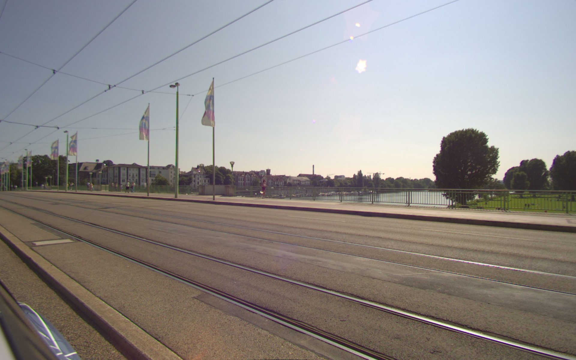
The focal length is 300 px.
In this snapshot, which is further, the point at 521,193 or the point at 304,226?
the point at 521,193

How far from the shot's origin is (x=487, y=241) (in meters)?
8.09

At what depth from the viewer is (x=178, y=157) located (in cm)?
2878

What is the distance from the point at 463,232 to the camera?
9684 mm

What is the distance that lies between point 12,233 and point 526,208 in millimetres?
20873

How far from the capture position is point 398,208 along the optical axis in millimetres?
17079

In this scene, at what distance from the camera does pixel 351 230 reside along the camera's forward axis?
9634 millimetres

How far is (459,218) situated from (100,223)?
13850 mm

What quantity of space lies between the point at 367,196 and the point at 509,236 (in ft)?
38.5

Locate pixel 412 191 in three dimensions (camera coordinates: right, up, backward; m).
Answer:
(8.12, -0.74, -18.78)

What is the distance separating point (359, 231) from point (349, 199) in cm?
1236

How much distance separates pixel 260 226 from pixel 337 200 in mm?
13403

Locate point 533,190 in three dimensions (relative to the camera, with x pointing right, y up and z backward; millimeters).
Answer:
(12432, -563, -14896)

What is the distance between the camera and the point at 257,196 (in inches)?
1063

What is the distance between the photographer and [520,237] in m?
8.64

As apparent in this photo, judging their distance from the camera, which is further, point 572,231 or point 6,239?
point 572,231

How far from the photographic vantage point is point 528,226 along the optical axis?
10.9 m

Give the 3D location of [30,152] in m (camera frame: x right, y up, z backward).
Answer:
(-63.85, 6.36, -75.37)

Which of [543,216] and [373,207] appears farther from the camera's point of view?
[373,207]

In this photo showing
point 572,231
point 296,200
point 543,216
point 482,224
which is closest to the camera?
point 572,231

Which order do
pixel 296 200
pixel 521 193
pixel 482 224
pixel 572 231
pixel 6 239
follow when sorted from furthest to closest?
pixel 296 200 > pixel 521 193 > pixel 482 224 > pixel 572 231 > pixel 6 239

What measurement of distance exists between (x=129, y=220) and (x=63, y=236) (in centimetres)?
336

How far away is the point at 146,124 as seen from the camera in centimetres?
3242
